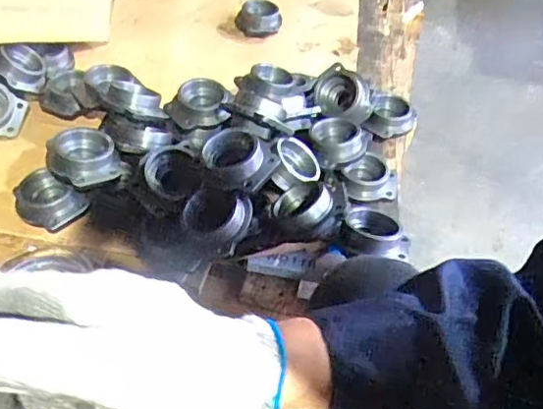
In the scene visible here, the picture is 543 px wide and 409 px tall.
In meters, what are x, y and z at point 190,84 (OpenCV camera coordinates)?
(-0.140, -0.209, 0.969)

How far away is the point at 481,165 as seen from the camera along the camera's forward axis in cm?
121.2

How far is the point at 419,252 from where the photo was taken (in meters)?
1.122

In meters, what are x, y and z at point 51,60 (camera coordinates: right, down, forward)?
(-0.437, -0.286, 1.106)

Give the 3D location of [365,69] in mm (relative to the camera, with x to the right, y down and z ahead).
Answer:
(221, -317, 1316)

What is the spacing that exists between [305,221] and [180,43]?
2.525 ft

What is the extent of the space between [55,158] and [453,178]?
31.31 inches

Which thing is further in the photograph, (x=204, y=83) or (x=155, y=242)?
(x=204, y=83)

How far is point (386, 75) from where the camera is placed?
1.290 meters

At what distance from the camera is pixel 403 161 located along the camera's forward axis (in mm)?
1140

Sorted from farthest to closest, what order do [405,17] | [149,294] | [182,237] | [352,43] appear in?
[405,17], [352,43], [182,237], [149,294]

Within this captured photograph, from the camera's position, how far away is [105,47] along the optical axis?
1226 mm

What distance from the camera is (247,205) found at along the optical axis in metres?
0.767

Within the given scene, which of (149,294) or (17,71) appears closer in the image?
(149,294)

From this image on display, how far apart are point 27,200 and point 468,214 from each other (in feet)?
2.735

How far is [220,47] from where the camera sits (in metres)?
1.355

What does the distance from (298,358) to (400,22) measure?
1.421 meters

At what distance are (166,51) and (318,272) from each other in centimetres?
78.2

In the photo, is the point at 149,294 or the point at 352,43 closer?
the point at 149,294

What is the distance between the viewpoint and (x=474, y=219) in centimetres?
115.0

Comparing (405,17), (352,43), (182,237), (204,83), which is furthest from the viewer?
(405,17)

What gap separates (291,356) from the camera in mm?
245

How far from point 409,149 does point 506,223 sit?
0.809 feet
